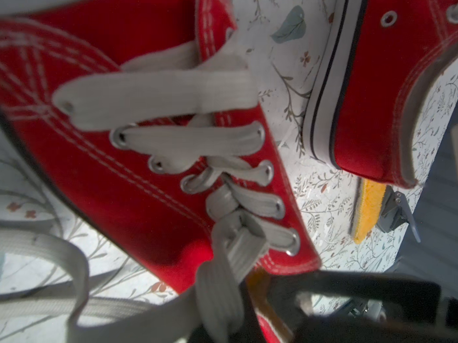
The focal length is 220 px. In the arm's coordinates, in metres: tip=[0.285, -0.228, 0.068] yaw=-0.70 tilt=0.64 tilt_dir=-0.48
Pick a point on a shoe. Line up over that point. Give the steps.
Shoe: at (413, 3)
Spot straight below the gripper: (174, 211)
Error right in the picture ≈ 0.131 m
Error up in the picture ≈ 0.110 m
Picture right, in the arm's axes = (cos(yaw), sin(yaw)) = (cos(-0.70), sin(-0.70)) = (0.765, -0.644)
Picture up, in the arm's axes = (-sin(yaw), cos(yaw)) = (0.644, 0.765)
Move = error right * picture right + error up * picture up = 0.131 * (0.765, -0.644) + 0.110 * (0.644, 0.765) = (0.171, 0.000) m
Goal = tip + move = (0.285, -0.228) + (0.171, 0.000) = (0.456, -0.228) m
Distance to move = sqrt(0.171^2 + 0.000^2) = 0.171 m
Lined up before moving (within 0.02 m)? 0.171 >= 0.02, so no
